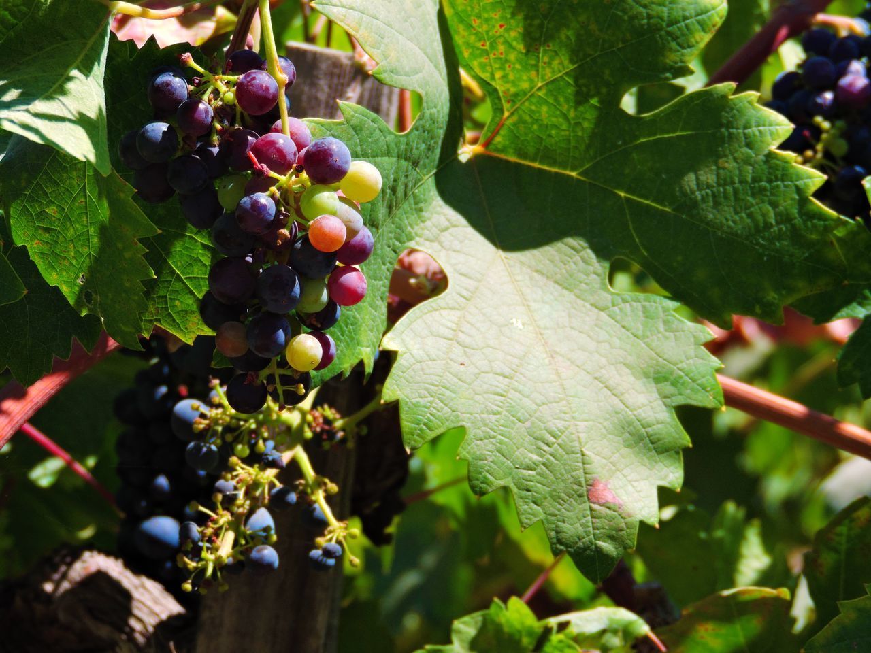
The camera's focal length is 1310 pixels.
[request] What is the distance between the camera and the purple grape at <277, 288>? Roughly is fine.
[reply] From the lens, the purple grape at <277, 288> is about 0.39 m away.
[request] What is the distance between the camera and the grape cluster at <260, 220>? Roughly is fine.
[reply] From the lens, the grape cluster at <260, 220> is about 0.39 m away.
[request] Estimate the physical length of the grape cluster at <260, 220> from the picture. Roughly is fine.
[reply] Physically, the grape cluster at <260, 220> is about 0.11 m in length.
